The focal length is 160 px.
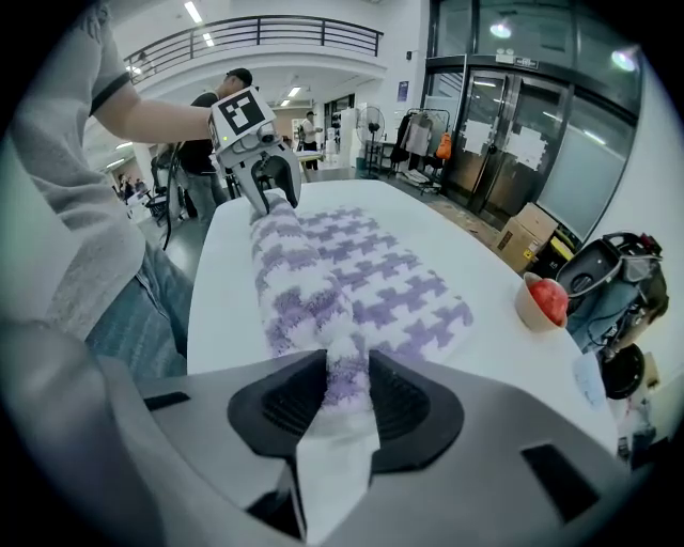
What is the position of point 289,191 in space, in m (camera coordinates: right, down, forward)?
(-0.099, -0.156, 0.295)

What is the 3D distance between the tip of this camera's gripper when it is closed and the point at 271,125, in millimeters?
330

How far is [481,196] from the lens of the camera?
310.6 cm

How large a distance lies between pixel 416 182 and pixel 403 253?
5386 mm

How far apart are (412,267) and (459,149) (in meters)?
5.311

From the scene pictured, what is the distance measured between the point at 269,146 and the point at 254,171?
0.052 meters

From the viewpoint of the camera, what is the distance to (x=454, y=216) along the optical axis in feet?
10.037

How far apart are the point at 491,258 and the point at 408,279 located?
0.294 m

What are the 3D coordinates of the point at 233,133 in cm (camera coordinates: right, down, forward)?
(-16.7, -21.7, 18.3)

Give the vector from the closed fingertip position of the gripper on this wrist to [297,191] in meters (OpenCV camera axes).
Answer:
(-0.075, -0.209, 0.191)

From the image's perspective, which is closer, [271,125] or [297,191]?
[271,125]

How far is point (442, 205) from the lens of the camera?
11.449ft

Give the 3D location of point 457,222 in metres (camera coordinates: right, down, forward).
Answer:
(2.402, -0.974, 2.810)

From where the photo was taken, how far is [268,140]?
0.218 metres

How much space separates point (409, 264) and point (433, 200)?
14.839 feet

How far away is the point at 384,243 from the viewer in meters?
0.375

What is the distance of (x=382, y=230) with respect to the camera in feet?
1.351

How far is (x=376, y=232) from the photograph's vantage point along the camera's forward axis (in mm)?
406

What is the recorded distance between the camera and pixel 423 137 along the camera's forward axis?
11.733 feet

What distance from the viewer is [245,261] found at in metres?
0.323

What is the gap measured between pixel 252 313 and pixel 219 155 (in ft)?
0.868
